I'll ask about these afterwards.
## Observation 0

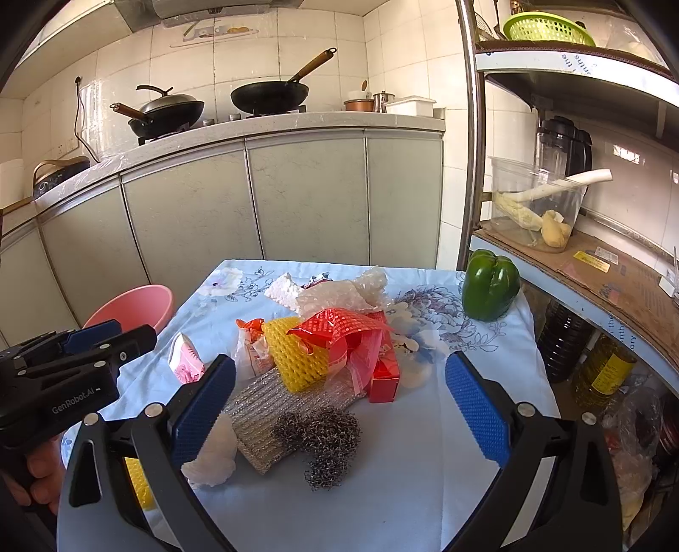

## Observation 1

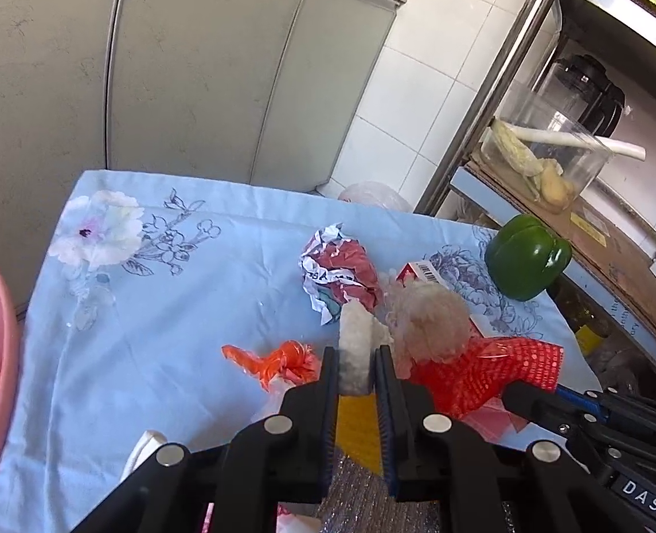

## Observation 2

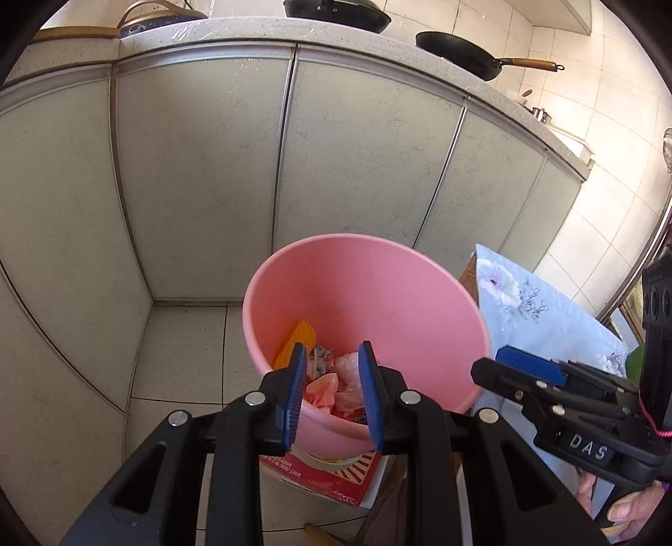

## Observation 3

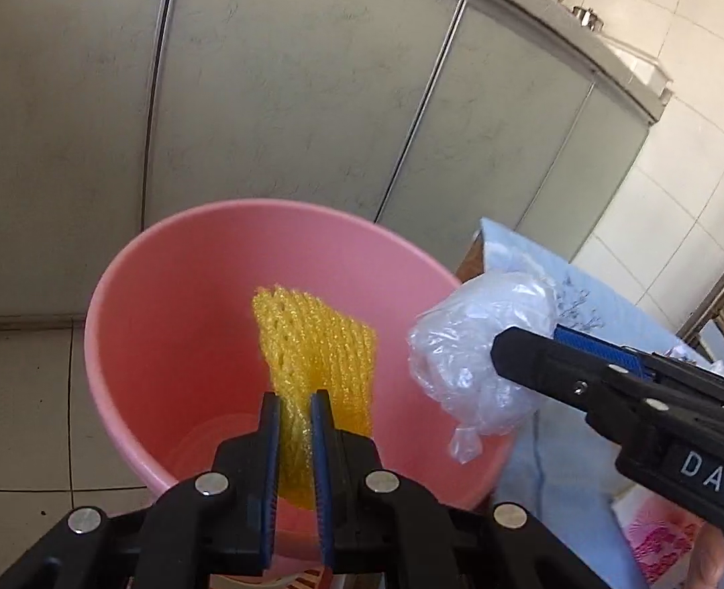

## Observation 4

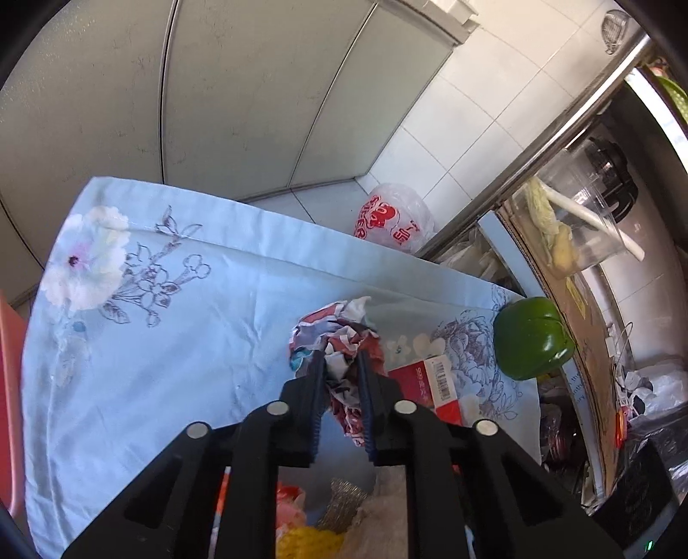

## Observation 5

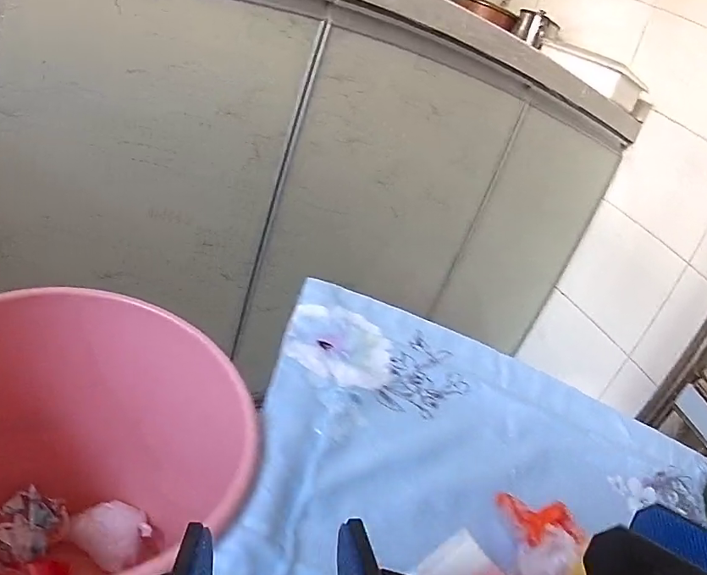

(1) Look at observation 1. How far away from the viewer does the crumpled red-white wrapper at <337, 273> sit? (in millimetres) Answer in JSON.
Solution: {"answer_mm": 241}
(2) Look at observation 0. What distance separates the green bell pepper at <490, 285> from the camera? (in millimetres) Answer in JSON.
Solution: {"answer_mm": 276}
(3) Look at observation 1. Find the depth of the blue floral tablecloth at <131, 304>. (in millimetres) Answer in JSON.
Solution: {"answer_mm": 210}
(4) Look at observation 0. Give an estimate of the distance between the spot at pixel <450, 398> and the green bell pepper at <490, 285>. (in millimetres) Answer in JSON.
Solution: {"answer_mm": 143}
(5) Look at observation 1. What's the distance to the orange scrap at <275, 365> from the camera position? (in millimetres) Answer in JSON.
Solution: {"answer_mm": 176}
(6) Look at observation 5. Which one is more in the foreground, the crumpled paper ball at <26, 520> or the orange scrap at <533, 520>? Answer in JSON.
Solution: {"answer": "orange scrap"}
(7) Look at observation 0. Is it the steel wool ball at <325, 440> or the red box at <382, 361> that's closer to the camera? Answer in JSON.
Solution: {"answer": "steel wool ball"}
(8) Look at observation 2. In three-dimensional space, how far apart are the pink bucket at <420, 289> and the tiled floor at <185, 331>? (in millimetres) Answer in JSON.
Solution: {"answer_mm": 672}
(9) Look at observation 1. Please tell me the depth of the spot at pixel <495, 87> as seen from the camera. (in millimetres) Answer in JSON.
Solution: {"answer_mm": 435}
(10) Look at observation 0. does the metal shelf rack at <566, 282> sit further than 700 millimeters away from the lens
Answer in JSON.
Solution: {"answer": false}
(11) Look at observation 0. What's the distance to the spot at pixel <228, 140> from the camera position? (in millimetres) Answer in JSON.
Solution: {"answer_mm": 609}
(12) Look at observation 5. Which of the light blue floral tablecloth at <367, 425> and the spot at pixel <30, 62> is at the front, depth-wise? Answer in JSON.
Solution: {"answer": "light blue floral tablecloth at <367, 425>"}
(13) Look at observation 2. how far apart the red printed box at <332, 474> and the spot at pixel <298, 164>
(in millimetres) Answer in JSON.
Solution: {"answer_mm": 562}
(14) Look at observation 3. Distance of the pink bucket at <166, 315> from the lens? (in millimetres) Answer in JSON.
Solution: {"answer_mm": 243}
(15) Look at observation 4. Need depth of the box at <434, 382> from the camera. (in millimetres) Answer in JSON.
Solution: {"answer_mm": 159}
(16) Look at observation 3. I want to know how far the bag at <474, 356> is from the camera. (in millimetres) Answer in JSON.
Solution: {"answer_mm": 144}
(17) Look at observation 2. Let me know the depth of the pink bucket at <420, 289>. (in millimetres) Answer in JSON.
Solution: {"answer_mm": 295}
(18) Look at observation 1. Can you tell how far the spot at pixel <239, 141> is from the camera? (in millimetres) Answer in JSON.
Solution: {"answer_mm": 791}
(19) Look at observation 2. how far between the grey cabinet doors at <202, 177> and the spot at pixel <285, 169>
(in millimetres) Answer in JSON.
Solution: {"answer_mm": 182}
